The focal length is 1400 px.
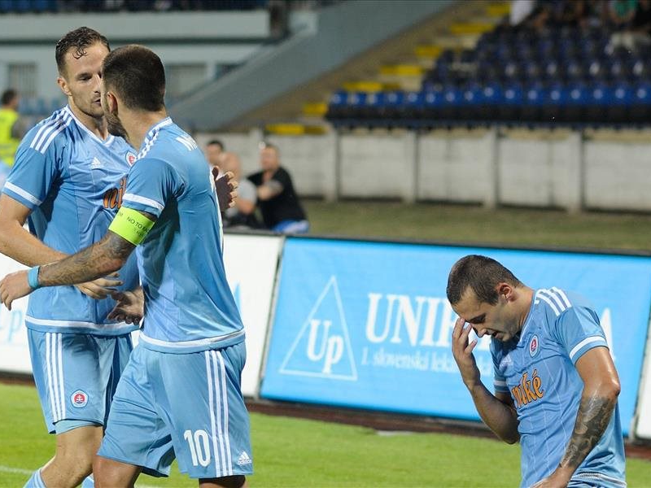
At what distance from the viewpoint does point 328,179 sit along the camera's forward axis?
2753cm

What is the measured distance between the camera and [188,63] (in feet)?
123

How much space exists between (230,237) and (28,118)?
76.7 ft

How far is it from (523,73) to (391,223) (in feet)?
18.7

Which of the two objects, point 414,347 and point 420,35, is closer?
point 414,347

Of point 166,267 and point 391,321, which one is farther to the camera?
point 391,321

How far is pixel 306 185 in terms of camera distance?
27875mm

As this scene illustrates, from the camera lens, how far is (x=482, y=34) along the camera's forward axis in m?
31.2

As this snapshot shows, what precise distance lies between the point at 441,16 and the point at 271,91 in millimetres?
4460

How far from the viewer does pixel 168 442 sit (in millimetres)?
5427

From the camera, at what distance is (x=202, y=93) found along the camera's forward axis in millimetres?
32686

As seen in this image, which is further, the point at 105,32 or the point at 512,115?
the point at 105,32

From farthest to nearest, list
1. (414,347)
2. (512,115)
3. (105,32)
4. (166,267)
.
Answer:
(105,32)
(512,115)
(414,347)
(166,267)

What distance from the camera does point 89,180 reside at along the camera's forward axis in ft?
19.7

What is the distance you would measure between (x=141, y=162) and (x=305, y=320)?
662cm

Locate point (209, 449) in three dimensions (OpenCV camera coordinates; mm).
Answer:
(-435, 770, 5229)

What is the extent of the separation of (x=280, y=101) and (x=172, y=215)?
1071 inches

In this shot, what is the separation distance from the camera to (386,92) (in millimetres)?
28402

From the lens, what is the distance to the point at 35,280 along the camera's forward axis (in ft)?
17.6

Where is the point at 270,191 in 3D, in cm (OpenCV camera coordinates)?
(-66, -63, 1688)

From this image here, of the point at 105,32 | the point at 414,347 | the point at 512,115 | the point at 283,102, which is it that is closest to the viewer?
the point at 414,347

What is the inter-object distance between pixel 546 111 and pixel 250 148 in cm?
615

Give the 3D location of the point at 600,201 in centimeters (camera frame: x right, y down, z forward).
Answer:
(473, -74, 2419)
